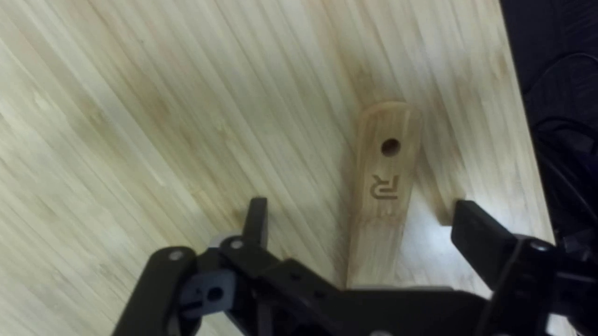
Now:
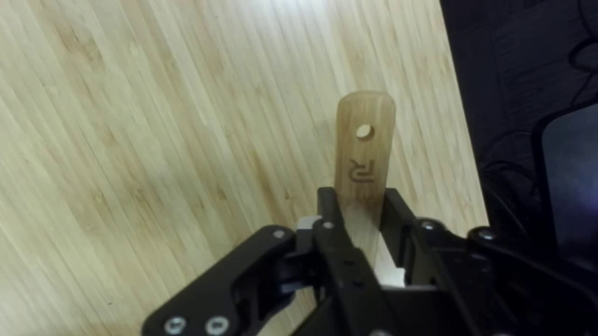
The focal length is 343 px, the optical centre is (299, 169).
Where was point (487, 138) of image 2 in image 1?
[531, 64]
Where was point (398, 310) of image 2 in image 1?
on the gripper
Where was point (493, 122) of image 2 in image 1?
[538, 44]
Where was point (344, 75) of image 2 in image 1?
[343, 100]
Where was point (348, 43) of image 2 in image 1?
[345, 53]
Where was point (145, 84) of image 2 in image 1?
[71, 143]
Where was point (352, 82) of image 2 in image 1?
[357, 106]
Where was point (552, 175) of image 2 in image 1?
out of view
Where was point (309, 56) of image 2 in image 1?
[289, 79]
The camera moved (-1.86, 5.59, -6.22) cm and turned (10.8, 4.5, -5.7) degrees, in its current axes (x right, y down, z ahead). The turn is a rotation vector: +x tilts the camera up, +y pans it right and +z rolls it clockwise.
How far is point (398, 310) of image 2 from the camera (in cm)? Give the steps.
In image 1: it moves with the camera, so can't triangulate
Depth: about 8.8 cm
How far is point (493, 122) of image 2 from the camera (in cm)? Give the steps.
In image 1: (538, 44)
Lens distortion: small
With the camera's turn undone = (538, 44) rotated by (-10.8, -4.5, 5.7) degrees = (498, 138)
Parallax in y = 138 - 122 = 16 px
Pixels from centre = 138 - 169 = -31 px
Depth = (focal length * move down - pixels from centre * move ahead) / parallax = (343 * 5.59 - (-31) * (-6.22)) / 16 = (1917.37 - 192.82) / 16 = 1724.55 / 16 = 107.8 cm
